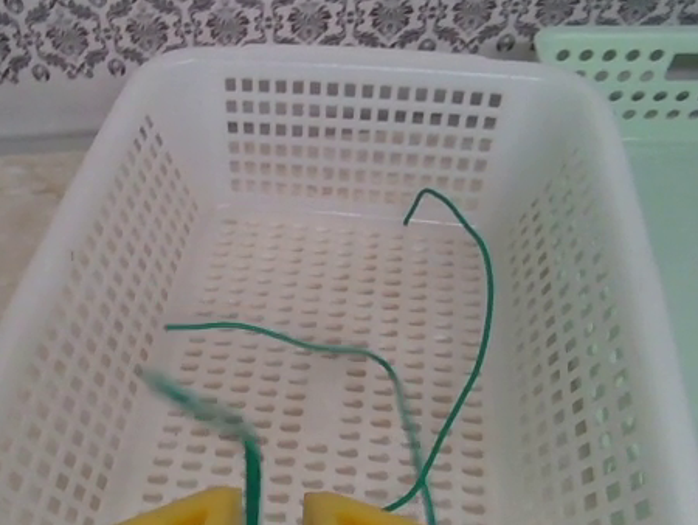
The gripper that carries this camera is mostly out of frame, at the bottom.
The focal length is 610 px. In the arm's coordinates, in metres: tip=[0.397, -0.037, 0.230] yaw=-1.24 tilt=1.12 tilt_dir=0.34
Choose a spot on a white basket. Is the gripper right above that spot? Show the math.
White basket: pixel (340, 61)
Spot straight below the gripper: below the image
Offset right in the image ≈ 0.036 m
Offset up in the image ≈ 0.294 m
Image right, in the arm's axes = (cos(yaw), sin(yaw)) = (cos(-1.24), sin(-1.24)) = (0.325, -0.946)
Image up, in the arm's axes = (-sin(yaw), cos(yaw)) = (0.946, 0.325)
Move = offset right · image right + offset up · image up = 0.036 · (0.325, -0.946) + 0.294 · (0.946, 0.325) = (0.290, 0.061) m
Target = tip + move = (0.397, -0.037) + (0.290, 0.061) = (0.687, 0.024) m
Distance to move = √(0.290² + 0.061²) = 0.296 m
Lined up (within 0.02 m)? 0.296 ≥ 0.02, so no
